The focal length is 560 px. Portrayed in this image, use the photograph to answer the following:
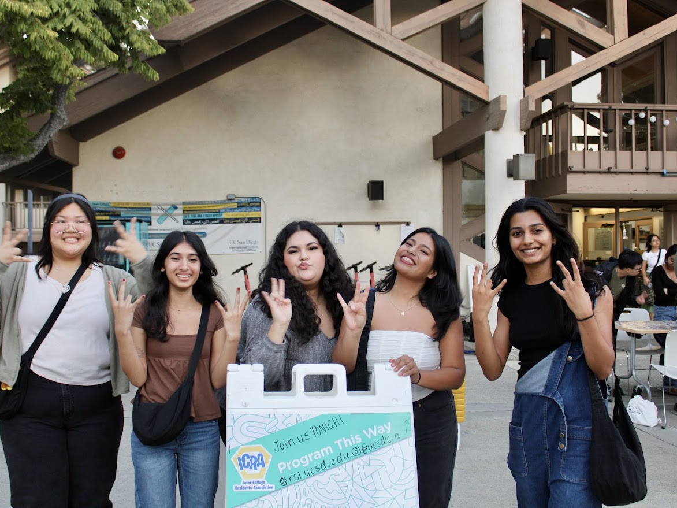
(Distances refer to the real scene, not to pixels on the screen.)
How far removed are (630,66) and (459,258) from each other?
5.05 m

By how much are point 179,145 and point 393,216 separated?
3.86 meters

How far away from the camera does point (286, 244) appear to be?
92.4 inches

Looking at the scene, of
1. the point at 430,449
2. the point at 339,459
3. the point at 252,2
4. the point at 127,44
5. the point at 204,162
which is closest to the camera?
the point at 339,459

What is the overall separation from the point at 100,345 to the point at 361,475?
1.21 m

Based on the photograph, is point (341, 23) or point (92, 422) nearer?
point (92, 422)

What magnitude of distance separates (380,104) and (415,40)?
1319 millimetres

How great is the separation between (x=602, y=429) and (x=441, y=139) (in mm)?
7974

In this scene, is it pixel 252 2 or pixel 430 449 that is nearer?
pixel 430 449

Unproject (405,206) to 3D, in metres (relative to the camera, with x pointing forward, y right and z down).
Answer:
(9.87, 1.18, -0.83)

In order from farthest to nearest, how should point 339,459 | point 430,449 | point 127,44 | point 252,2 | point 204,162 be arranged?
point 204,162, point 252,2, point 127,44, point 430,449, point 339,459

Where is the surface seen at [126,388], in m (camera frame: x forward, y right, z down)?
(2.32, -0.88, 0.56)

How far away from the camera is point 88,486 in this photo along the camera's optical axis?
2278 millimetres

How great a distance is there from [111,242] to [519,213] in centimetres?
861

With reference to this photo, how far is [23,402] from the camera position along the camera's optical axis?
217 cm

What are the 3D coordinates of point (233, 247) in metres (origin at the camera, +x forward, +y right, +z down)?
(9.68, -1.81, -0.12)

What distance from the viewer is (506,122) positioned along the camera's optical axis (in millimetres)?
7562

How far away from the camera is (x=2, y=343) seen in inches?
87.0

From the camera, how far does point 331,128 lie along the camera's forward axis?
9.77 metres

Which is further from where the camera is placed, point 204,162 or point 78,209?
point 204,162

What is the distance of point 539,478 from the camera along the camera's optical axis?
2.11 meters

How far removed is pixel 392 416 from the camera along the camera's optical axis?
1.88 meters

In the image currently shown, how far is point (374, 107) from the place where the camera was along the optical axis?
9.83m
